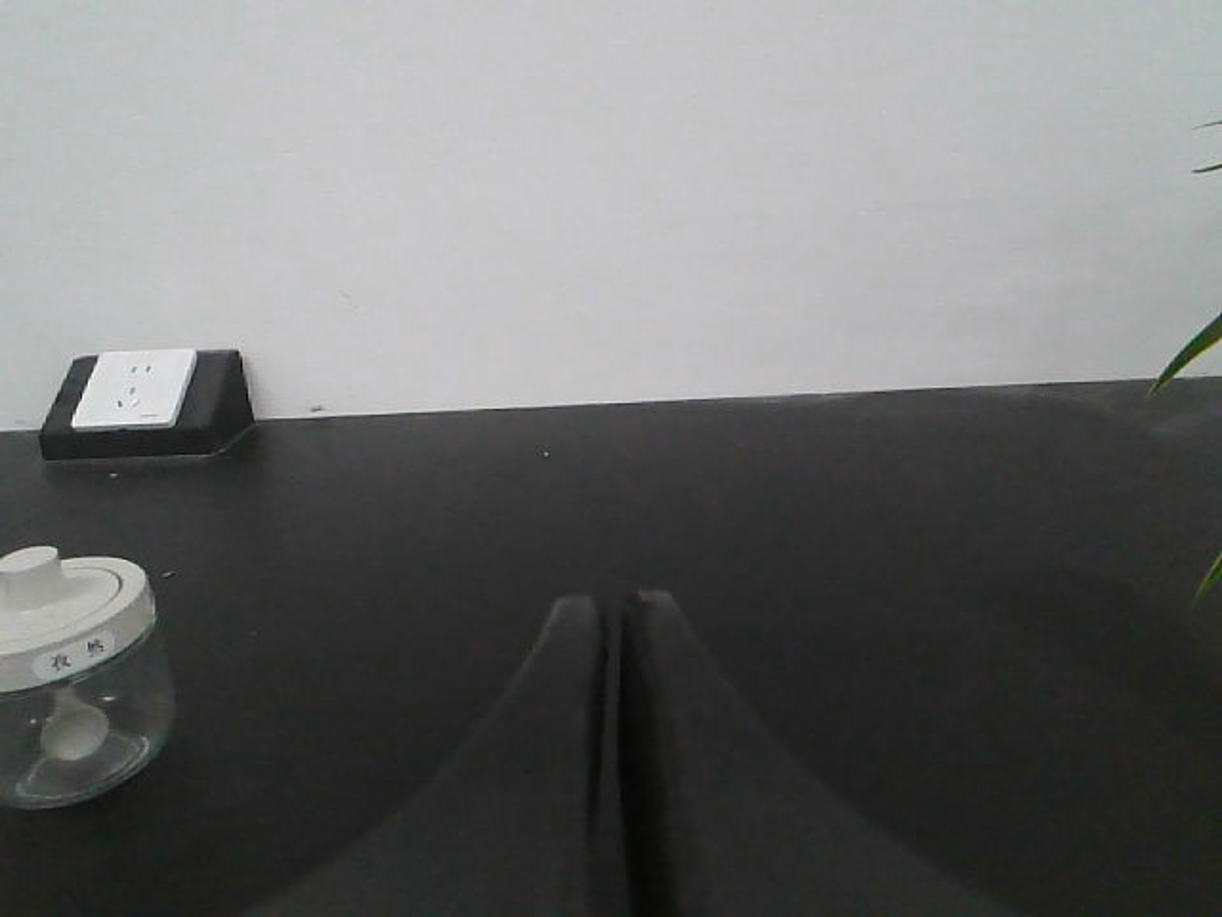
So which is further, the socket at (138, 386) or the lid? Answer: socket
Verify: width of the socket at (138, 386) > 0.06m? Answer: Yes
